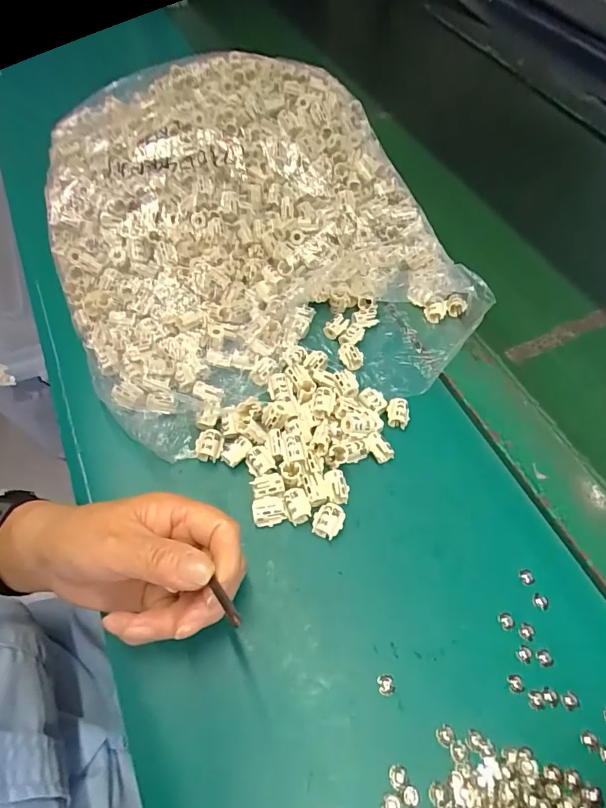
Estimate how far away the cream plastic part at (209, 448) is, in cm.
34.7
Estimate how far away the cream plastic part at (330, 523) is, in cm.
32.3
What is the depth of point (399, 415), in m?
0.370
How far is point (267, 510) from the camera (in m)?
0.316
